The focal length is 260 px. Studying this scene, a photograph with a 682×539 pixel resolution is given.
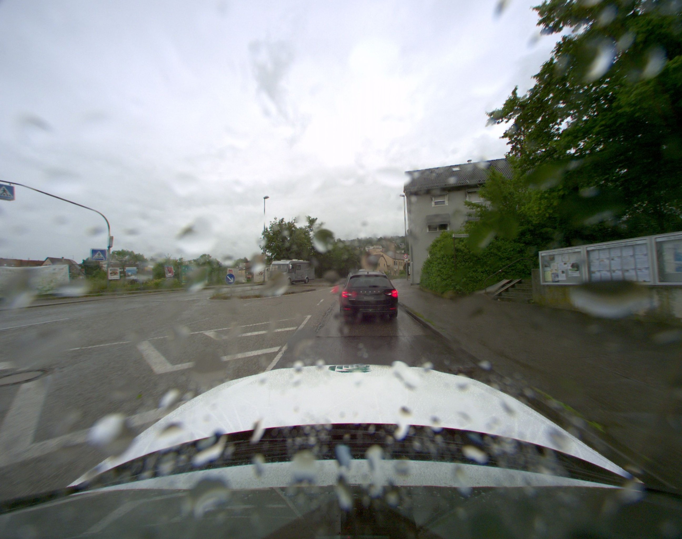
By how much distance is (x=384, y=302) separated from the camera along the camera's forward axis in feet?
22.4

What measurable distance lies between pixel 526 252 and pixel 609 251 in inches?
245

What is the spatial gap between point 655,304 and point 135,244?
26323 millimetres

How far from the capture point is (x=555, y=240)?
813 cm

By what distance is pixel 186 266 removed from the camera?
2324cm

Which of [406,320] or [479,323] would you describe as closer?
[479,323]

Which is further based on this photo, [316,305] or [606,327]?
[316,305]

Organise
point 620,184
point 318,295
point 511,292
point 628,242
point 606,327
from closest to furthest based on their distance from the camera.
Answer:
point 606,327 → point 628,242 → point 620,184 → point 511,292 → point 318,295

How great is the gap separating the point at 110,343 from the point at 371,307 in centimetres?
581

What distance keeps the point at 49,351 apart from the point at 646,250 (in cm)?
1239

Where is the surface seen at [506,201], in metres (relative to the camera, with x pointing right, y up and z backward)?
(8.73, 3.56, -13.91)

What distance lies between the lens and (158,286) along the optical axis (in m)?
20.4

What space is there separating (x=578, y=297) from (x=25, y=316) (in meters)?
17.2

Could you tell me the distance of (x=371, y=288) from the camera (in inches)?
270

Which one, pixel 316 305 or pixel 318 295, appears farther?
pixel 318 295

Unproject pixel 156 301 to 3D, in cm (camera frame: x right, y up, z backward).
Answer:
(-918, -159, -1234)

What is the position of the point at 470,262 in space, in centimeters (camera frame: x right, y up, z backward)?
(571, 25, -1166)

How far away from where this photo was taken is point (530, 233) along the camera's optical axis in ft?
45.6

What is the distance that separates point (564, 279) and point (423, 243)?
512 inches

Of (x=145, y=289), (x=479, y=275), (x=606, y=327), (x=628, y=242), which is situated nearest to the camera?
(x=606, y=327)

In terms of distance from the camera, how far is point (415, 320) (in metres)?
7.51

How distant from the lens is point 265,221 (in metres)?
29.4

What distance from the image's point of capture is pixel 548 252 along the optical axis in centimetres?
800
